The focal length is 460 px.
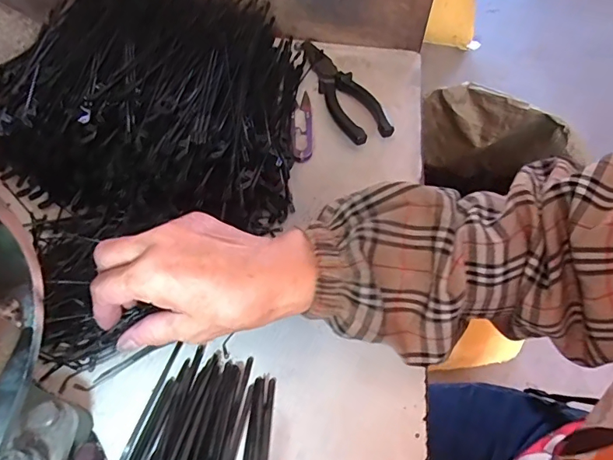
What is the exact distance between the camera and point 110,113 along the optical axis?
0.383 meters

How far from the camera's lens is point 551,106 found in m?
2.371

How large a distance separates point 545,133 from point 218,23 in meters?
0.533

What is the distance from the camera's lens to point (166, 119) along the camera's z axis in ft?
1.245

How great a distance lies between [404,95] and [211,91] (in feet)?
0.703

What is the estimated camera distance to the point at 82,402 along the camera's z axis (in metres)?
0.312

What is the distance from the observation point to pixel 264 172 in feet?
1.298

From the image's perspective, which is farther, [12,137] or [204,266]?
[12,137]

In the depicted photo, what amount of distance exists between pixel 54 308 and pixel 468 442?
14.37 inches

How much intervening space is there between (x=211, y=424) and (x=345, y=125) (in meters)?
0.292

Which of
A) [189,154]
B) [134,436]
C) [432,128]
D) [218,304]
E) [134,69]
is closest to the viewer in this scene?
[218,304]

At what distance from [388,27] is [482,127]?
320mm

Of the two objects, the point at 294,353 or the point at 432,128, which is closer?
the point at 294,353

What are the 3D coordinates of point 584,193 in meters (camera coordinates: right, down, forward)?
(0.161, -0.021, 0.265)

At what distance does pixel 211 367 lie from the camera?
0.323 meters

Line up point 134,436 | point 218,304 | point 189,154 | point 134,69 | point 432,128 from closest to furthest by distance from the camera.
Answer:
point 218,304 < point 134,436 < point 189,154 < point 134,69 < point 432,128

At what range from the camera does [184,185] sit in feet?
1.197

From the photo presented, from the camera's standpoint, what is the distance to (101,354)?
0.330m

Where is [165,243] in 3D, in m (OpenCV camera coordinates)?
(-0.082, 0.008, 0.267)

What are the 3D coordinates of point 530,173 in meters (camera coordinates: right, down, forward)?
(0.156, -0.039, 0.319)

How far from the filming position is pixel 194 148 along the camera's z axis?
0.370 m

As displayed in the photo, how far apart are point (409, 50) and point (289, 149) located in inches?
9.04

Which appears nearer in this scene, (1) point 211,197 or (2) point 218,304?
(2) point 218,304
